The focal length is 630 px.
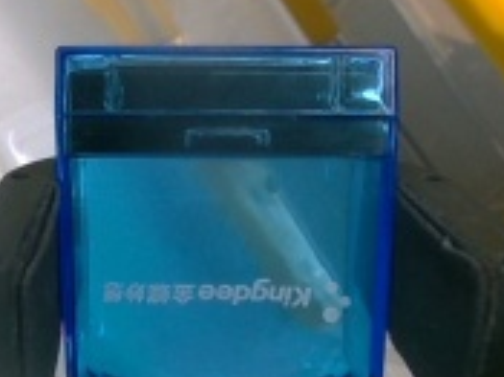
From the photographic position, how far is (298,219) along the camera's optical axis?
0.085m

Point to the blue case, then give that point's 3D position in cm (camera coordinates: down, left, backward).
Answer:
[223, 240], at (0.7, 0.4, -8.3)

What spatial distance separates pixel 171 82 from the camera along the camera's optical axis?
0.080m

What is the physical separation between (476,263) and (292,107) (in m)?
0.029

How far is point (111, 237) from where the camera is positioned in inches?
3.21

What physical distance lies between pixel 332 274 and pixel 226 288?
1.4 cm

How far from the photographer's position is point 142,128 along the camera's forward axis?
3.14 inches

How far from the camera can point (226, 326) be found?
0.275 ft

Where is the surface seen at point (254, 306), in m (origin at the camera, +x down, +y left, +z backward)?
(0.016, 0.000, -0.084)

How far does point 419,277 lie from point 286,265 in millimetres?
18

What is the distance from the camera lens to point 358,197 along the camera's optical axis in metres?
0.086

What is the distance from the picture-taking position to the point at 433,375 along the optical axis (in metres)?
0.085

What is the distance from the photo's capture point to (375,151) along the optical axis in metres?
0.085

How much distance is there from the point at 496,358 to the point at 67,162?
0.057 meters

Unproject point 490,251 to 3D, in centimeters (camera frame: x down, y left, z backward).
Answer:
(0.7, -2.8, -7.8)
